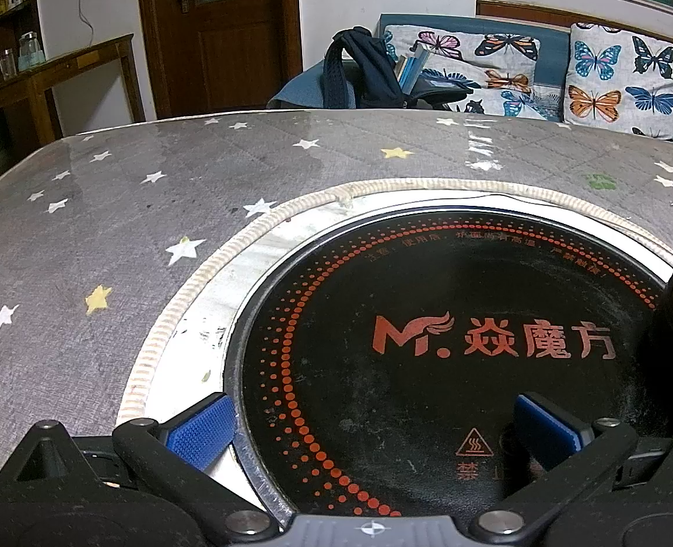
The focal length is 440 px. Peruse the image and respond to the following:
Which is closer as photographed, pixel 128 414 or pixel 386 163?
pixel 128 414

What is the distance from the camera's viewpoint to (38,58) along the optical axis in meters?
1.76

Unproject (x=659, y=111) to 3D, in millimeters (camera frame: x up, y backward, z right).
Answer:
(654, -1251, 1235)

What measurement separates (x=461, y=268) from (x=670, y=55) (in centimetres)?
181.6

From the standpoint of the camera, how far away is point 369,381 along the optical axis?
16.5 centimetres

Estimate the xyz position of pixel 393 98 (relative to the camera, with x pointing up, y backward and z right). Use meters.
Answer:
(0.450, -1.046, 0.141)

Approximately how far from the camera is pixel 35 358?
0.18 meters

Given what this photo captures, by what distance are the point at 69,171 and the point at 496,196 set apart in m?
0.42

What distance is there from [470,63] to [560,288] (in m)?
1.50

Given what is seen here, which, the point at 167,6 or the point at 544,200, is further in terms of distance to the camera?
the point at 167,6

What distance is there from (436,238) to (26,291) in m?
0.26

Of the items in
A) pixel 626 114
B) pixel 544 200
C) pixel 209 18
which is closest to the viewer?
pixel 544 200

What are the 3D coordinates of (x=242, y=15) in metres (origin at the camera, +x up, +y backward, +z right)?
(1.337, -1.930, -0.510)

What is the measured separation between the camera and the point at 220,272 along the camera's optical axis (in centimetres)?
22.5

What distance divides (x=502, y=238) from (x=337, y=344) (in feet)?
0.41

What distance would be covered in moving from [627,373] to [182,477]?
174 mm

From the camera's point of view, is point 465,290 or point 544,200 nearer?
point 465,290

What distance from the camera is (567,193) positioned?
0.28 metres

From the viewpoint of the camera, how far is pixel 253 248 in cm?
24.3

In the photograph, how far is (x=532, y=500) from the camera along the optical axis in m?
0.06

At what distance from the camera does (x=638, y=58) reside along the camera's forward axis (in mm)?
1236

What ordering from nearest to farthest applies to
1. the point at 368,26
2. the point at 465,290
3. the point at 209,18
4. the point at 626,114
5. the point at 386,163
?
1. the point at 465,290
2. the point at 386,163
3. the point at 626,114
4. the point at 368,26
5. the point at 209,18

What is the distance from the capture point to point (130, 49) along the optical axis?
1.87 m
